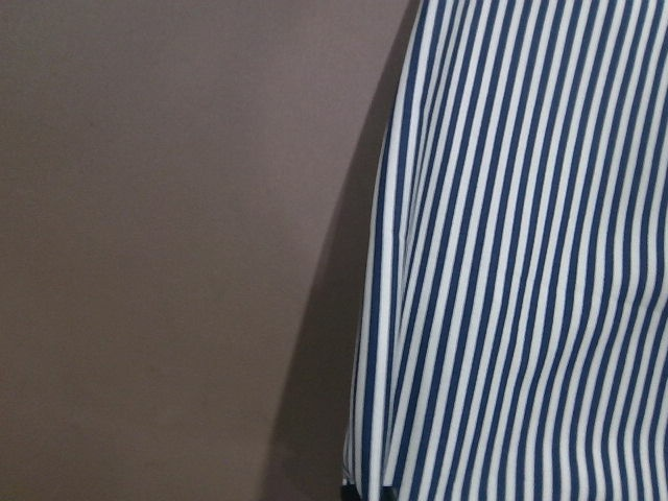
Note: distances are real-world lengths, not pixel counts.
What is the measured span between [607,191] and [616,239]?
0.019 metres

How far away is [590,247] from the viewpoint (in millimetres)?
192

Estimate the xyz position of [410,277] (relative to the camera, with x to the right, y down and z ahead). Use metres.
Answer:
(0.029, 0.009, 0.183)

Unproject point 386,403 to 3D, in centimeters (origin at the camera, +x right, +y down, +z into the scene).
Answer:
(1.6, 4.5, 14.7)

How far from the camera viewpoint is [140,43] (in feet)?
0.616

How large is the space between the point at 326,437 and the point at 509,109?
146mm

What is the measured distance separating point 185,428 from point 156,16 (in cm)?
16.0

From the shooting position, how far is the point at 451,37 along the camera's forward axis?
0.182 meters

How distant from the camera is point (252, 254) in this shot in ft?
0.616

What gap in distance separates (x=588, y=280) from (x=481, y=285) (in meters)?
0.044

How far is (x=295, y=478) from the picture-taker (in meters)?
0.188

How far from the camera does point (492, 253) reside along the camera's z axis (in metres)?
0.186

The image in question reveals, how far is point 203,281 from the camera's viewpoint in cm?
18.7

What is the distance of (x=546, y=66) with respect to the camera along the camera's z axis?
0.190m

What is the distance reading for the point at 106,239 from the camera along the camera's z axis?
0.609ft

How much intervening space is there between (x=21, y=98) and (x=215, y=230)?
0.295 ft

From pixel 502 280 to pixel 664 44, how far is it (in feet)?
0.378

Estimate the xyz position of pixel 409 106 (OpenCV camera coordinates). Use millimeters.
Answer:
(26, -51, 169)
